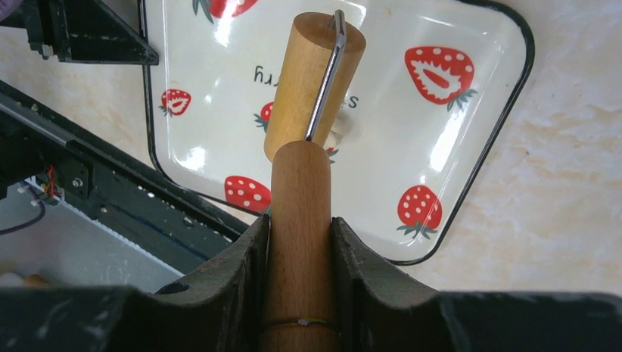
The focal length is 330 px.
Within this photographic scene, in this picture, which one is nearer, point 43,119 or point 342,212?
point 342,212

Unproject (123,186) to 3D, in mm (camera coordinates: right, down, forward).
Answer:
(-269, 15, 467)

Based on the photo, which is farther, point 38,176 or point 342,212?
point 38,176

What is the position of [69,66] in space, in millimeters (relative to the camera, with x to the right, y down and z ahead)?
(-300, -135, 400)

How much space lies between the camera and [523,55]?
0.25 meters

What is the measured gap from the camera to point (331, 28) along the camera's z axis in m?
0.17

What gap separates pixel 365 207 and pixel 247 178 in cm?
14.3

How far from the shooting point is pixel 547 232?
1.034 ft

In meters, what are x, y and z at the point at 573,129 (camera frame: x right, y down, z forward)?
(0.219, -0.038, 0.270)

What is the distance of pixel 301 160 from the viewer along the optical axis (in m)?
0.15

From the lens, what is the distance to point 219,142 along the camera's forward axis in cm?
38.0

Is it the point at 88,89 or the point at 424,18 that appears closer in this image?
the point at 424,18

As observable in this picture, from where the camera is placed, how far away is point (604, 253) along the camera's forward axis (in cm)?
30.8

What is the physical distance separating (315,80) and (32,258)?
754mm

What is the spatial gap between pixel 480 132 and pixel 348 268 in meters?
0.25

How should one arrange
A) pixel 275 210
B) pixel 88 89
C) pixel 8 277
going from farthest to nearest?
pixel 8 277, pixel 88 89, pixel 275 210

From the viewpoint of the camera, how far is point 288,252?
118mm

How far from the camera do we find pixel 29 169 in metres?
0.46

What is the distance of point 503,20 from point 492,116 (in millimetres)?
75

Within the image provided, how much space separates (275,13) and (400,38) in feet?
0.37

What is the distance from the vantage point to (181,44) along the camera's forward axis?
33.5 centimetres

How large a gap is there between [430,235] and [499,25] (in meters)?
0.21

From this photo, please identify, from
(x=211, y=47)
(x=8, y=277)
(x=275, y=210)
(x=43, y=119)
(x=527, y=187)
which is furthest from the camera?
(x=8, y=277)
